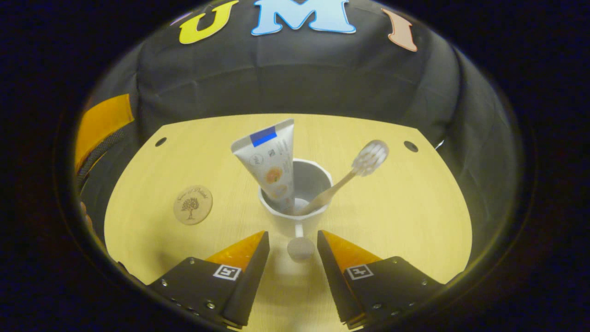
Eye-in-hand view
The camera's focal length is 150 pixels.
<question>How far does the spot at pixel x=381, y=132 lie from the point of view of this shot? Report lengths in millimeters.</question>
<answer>381 mm</answer>
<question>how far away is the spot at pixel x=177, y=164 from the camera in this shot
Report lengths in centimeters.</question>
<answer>28.7 cm</answer>
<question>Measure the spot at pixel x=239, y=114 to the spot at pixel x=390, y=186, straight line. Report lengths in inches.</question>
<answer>23.7 in</answer>
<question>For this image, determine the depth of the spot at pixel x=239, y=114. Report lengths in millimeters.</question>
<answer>549 mm</answer>
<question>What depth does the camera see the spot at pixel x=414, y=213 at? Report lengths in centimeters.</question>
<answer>20.8 cm</answer>
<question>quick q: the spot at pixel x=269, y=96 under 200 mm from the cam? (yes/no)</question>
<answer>No</answer>
